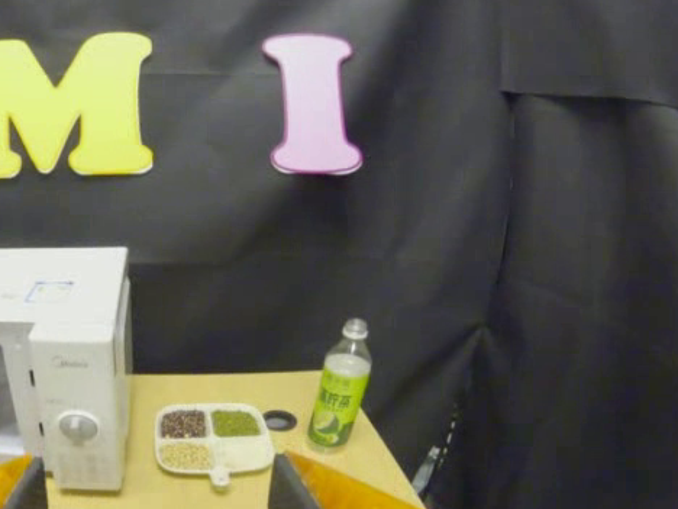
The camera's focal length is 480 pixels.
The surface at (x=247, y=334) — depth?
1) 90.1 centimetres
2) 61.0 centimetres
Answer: 1
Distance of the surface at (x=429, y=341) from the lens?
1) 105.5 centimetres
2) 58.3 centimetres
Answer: 1
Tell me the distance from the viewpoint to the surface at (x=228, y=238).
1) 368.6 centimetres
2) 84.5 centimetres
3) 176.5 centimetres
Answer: 2
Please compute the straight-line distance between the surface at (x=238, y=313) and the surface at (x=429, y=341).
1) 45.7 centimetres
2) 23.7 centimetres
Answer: 1
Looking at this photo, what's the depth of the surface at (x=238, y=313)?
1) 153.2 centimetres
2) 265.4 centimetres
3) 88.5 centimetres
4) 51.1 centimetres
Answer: 3
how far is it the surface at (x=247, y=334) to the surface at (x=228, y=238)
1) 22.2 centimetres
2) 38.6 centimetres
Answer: 1
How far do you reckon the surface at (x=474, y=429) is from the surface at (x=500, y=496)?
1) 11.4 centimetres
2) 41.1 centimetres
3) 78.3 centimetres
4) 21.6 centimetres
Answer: 4
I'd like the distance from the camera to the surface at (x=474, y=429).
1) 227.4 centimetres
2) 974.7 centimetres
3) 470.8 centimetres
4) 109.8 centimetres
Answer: 4
